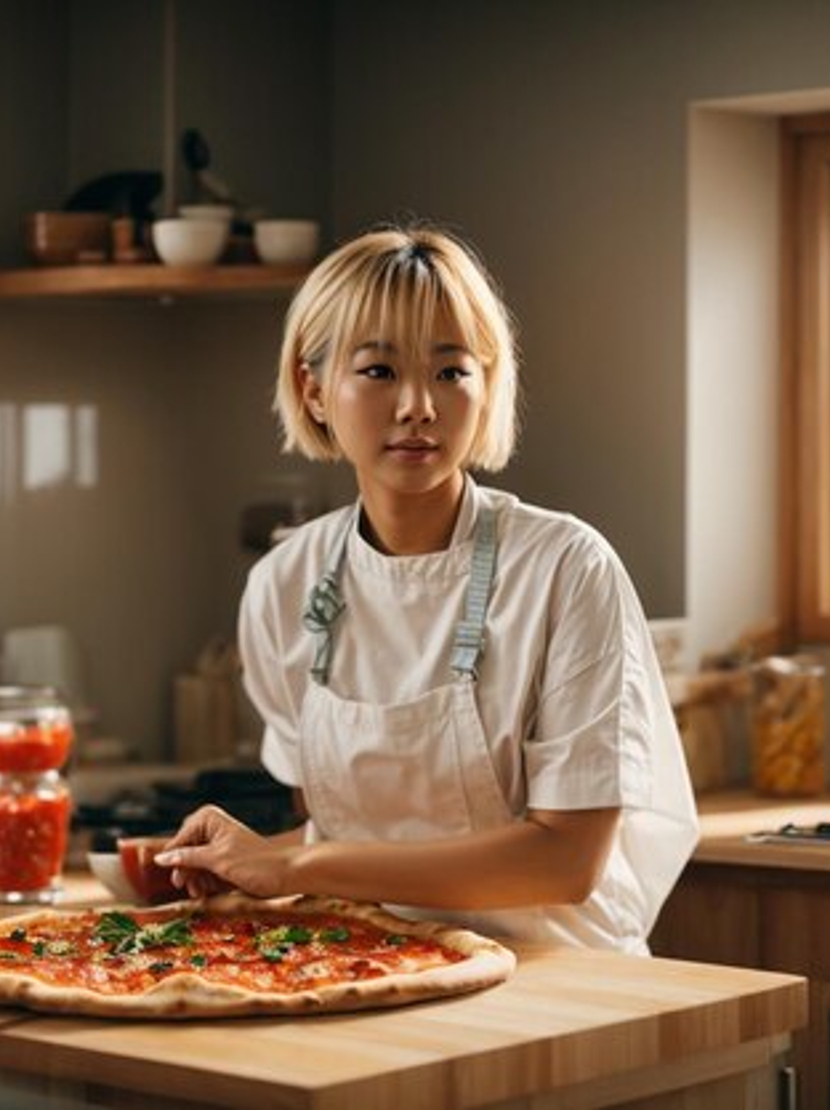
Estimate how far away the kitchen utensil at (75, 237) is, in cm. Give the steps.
Edge pixels: (29, 236), (111, 239)
True span ≈ 14.6 cm
Apparent span = √((111 − 29)² + (239 − 236)²) = 82 px
Focal length ≈ 2520 px
Depth = focal length × true span / apparent span = 2520 × 14.6 / 82 = 448.7 cm
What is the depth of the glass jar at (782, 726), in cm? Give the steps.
Edge pixels: (786, 655), (789, 797)
True span ≈ 25.1 cm
Apparent span = √((789 − 786)² + (797 − 655)²) = 142 px
Depth = focal length × true span / apparent span = 2520 × 25.1 / 142 = 445.4 cm
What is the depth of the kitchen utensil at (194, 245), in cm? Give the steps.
Edge pixels: (151, 240), (228, 240)
True span ≈ 13.3 cm
Apparent span = 228 − 151 = 77 px
Depth = focal length × true span / apparent span = 2520 × 13.3 / 77 = 435.3 cm
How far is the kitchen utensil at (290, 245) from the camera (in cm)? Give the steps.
Edge pixels: (253, 242), (320, 242)
True span ≈ 11.7 cm
Apparent span = 320 − 253 = 67 px
Depth = focal length × true span / apparent span = 2520 × 11.7 / 67 = 440.1 cm
